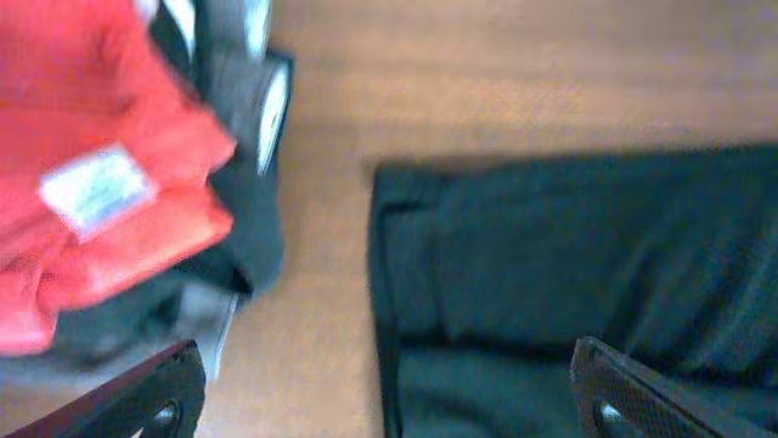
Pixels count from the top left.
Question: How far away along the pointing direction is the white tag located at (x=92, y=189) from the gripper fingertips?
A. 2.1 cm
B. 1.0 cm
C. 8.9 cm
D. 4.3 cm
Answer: C

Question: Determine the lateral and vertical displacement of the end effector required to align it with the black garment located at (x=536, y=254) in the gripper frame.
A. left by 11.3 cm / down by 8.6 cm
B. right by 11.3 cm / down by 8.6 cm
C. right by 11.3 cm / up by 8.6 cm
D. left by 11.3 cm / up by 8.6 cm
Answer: B

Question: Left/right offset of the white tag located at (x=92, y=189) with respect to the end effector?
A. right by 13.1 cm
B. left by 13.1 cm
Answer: B

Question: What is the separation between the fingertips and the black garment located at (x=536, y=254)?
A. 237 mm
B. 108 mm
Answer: A

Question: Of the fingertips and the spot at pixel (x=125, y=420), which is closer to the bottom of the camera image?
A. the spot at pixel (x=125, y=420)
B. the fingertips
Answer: A

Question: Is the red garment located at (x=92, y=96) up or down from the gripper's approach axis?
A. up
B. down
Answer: A

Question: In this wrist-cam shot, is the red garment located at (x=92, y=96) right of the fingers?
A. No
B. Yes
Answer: A

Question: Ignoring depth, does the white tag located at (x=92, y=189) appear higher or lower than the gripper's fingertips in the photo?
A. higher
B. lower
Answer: A

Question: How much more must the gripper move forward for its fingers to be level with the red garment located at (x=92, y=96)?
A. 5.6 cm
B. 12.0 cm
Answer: B

